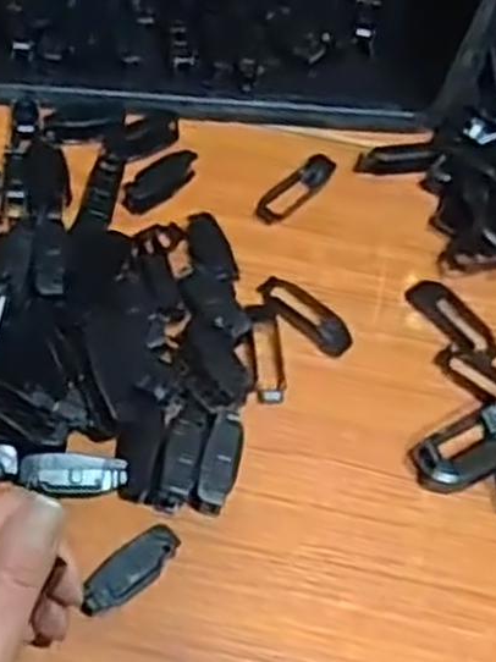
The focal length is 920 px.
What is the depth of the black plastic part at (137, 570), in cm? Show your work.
Edges: (81, 609), (177, 535)
True span ≈ 5.4 cm
Span in the image = √((177 − 81)² + (609 − 535)²) = 121 px
Depth = focal length × true span ÷ span in the image = 920 × 5.4 ÷ 121 = 41.1 cm
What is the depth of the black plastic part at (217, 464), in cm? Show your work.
Edges: (230, 412), (208, 514)
True span ≈ 4.9 cm
Span in the image = √((230 − 208)² + (514 − 412)²) = 104 px
Depth = focal length × true span ÷ span in the image = 920 × 4.9 ÷ 104 = 43.3 cm
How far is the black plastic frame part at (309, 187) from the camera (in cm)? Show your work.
Edges: (258, 219), (332, 160)
True span ≈ 5.5 cm
Span in the image = √((332 − 258)² + (219 − 160)²) = 95 px
Depth = focal length × true span ÷ span in the image = 920 × 5.5 ÷ 95 = 53.3 cm
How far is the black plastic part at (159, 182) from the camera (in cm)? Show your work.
Edges: (122, 205), (197, 155)
True span ≈ 5.2 cm
Span in the image = √((197 − 122)² + (205 − 155)²) = 90 px
Depth = focal length × true span ÷ span in the image = 920 × 5.2 ÷ 90 = 53.2 cm
